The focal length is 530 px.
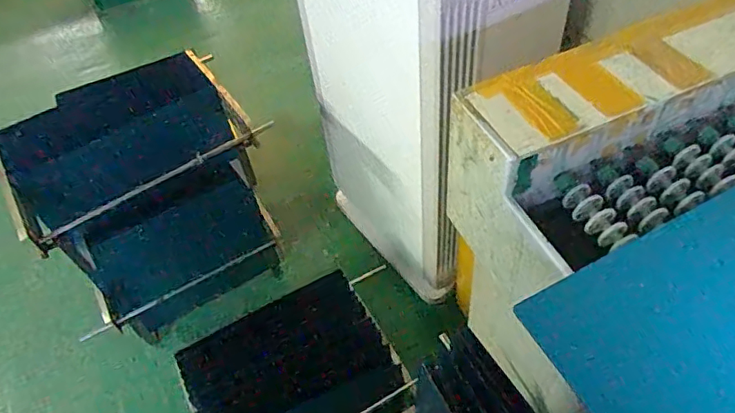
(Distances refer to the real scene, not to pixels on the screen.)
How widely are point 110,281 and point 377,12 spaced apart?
103.1 cm

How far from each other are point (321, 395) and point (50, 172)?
34.56 inches

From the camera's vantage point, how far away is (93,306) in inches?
62.73

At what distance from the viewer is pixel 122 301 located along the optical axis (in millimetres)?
1498

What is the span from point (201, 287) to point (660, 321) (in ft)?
4.295

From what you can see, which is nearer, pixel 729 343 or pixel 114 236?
pixel 729 343

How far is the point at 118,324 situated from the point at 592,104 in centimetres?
140.9

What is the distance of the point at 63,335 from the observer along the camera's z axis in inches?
60.92

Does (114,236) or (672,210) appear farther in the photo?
(114,236)

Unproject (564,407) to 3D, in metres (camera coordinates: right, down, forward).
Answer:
(0.324, 0.330, 0.883)

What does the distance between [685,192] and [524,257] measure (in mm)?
213

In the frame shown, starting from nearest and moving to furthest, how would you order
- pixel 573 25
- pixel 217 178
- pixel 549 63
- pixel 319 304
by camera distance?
pixel 549 63
pixel 573 25
pixel 319 304
pixel 217 178

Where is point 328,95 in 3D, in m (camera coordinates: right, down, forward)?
(-0.115, -0.332, 1.584)

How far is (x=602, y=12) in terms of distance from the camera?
1130mm

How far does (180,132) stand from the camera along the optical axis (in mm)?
1399

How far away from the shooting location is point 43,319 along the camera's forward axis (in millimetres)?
1551

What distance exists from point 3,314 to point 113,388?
36.6cm

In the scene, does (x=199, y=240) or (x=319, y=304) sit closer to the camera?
(x=319, y=304)

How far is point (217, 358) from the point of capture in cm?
130.0

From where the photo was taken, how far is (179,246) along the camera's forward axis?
153.3 centimetres

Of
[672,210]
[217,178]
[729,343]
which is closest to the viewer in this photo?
[729,343]

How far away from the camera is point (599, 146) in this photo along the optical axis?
697 mm

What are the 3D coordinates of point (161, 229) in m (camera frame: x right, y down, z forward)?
(-0.573, 0.063, 1.492)
